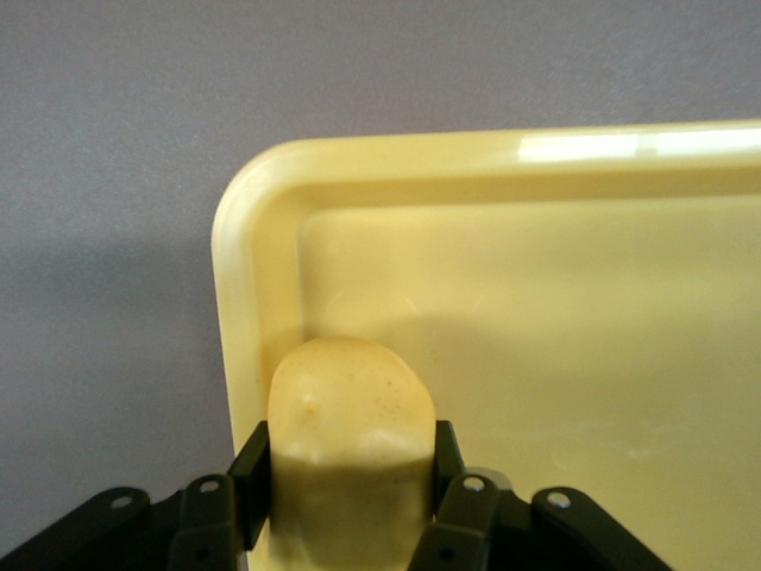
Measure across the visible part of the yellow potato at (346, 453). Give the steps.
Physical span ≈ 4.7 cm
Edges: (271, 453), (432, 453)
Span in the image = 432 - 271 = 161 px
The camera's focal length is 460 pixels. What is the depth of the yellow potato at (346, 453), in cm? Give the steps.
Depth = focal length × physical span / span in the image = 460 × 4.7 / 161 = 13.4 cm
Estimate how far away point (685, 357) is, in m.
0.19
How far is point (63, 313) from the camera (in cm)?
20.9
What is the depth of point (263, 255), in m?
0.18
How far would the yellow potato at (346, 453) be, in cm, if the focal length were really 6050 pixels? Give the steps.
Depth = focal length × physical span / span in the image = 6050 × 4.7 / 161 = 176.6 cm
